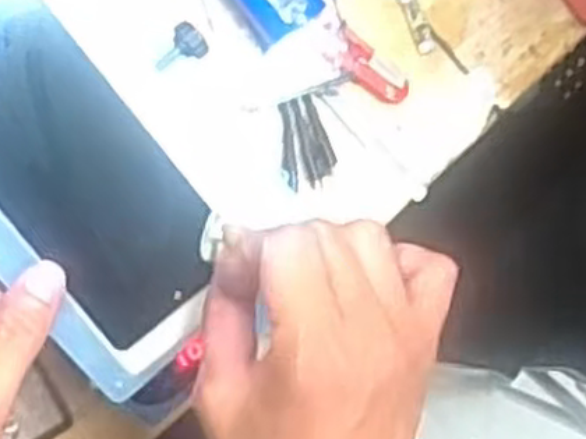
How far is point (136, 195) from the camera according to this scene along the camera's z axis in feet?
1.42

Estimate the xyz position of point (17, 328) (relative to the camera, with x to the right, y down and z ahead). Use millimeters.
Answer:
(-108, 43, 401)

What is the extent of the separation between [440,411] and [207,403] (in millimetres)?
1042

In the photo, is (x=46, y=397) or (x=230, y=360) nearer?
(x=230, y=360)

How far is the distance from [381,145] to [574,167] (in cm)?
24.8

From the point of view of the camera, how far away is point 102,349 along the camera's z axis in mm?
441

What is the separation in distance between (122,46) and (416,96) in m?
0.17

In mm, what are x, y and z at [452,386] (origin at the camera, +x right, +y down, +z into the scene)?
(206, 216, 1400)

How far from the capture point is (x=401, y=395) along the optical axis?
399 millimetres

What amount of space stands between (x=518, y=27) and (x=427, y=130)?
0.262 feet

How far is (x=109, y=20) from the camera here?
528 millimetres

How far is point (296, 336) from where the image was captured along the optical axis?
1.220 ft

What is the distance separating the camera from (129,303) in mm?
437

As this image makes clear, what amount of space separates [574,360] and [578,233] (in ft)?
0.32

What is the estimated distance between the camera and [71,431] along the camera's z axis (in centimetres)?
58.2

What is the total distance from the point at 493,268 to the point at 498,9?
0.911 ft

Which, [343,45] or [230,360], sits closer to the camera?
[230,360]

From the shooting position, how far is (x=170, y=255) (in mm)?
437

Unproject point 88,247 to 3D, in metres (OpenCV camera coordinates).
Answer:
(-0.087, 0.012, 0.433)

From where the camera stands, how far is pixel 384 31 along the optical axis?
0.58 meters
